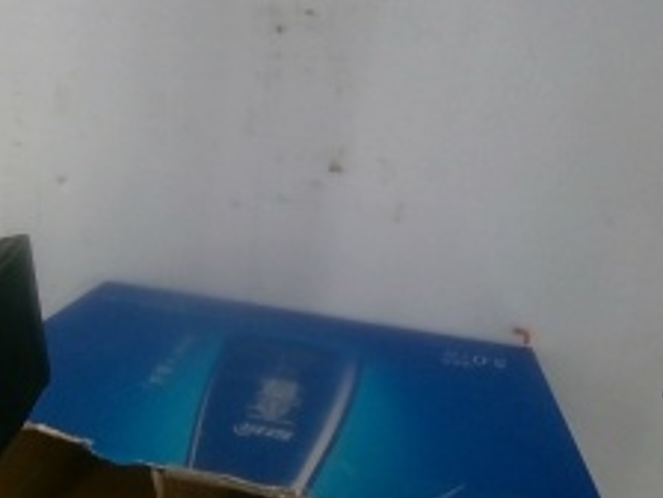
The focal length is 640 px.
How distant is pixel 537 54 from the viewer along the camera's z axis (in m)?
0.318

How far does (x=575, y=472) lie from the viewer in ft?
0.812

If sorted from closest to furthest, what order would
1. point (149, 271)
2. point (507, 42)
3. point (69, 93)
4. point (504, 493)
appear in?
point (504, 493) → point (507, 42) → point (69, 93) → point (149, 271)

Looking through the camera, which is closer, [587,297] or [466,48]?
[466,48]

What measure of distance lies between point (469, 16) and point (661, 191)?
130 mm

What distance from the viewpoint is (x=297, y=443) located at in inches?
9.27

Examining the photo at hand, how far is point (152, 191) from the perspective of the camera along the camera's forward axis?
35.3cm

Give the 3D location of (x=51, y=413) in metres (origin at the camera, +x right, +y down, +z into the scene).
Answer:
(-0.104, 0.061, 0.233)

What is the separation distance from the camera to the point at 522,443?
26.2 cm

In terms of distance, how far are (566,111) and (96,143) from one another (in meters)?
0.248

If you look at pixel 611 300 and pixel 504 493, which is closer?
pixel 504 493

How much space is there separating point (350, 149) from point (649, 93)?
0.147m

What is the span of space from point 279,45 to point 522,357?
0.671 feet

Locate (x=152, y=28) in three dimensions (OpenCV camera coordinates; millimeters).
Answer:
(-94, -115, 328)

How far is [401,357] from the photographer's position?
32.4 cm

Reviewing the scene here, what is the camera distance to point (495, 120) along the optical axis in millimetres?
327

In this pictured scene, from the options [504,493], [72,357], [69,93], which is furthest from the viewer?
[69,93]

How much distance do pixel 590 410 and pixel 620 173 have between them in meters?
0.132

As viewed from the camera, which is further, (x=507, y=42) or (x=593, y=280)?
(x=593, y=280)

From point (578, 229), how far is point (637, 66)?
8.4 cm

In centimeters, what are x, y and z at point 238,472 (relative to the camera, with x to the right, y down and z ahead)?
(-3.1, 7.4, 21.4)

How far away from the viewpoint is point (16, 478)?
31.2cm

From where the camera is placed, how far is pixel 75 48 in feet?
1.098
